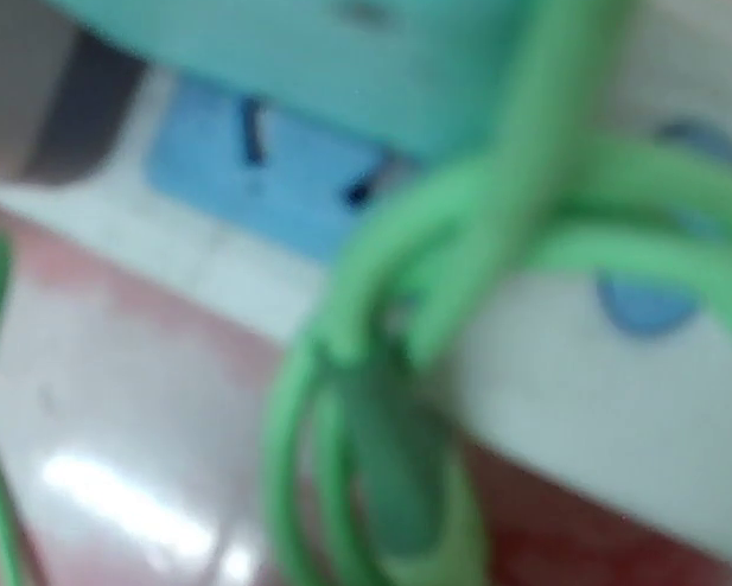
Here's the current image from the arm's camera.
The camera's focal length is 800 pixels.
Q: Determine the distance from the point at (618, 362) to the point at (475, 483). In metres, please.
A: 0.031 metres
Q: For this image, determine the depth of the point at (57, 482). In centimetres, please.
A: 11.3 centimetres
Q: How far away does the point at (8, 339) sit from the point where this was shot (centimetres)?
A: 11.5 centimetres
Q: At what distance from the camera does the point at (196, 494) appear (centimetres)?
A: 10.8 centimetres
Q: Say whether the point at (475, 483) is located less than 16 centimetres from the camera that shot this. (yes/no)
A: yes
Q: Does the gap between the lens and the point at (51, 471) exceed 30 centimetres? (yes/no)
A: no
